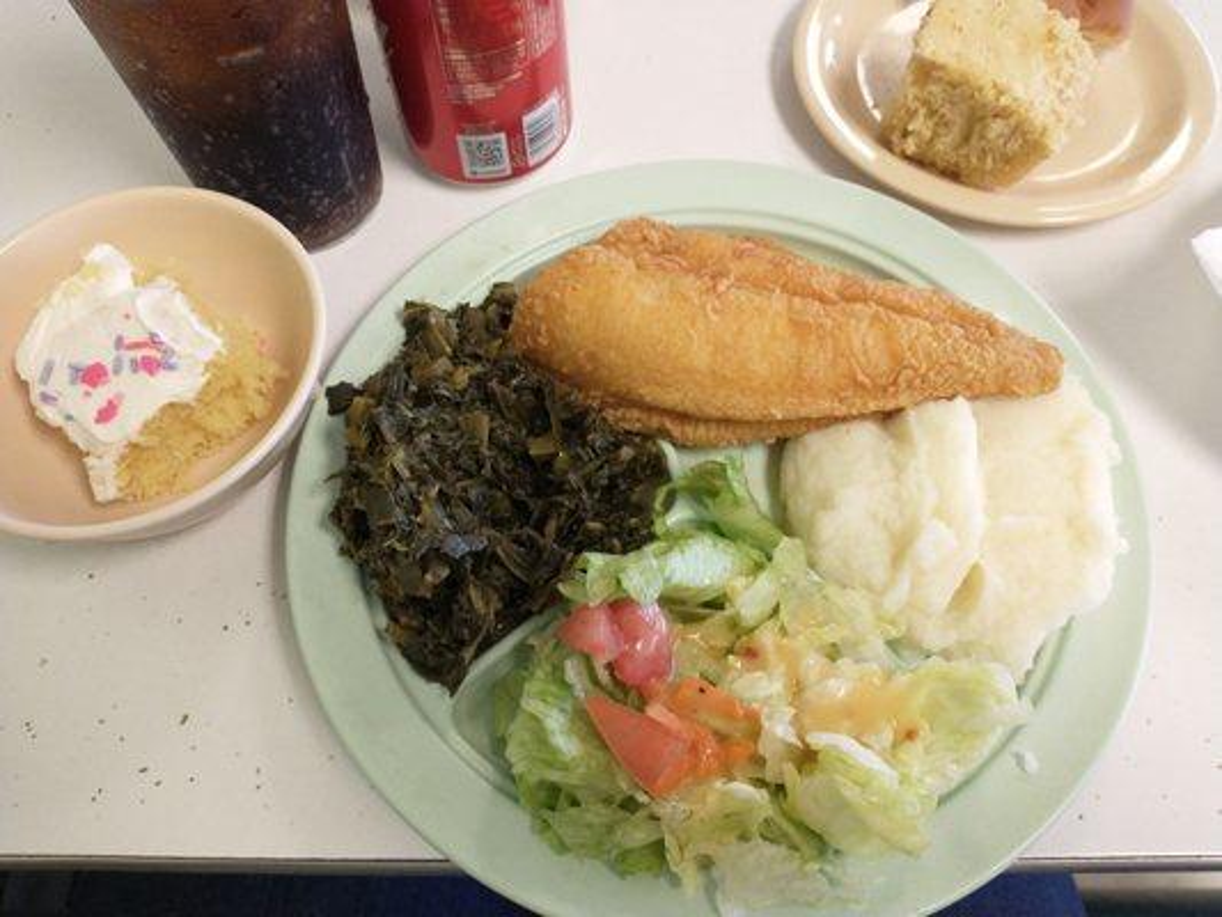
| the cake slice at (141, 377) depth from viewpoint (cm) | 40.6 |
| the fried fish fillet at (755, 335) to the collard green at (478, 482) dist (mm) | 97 |
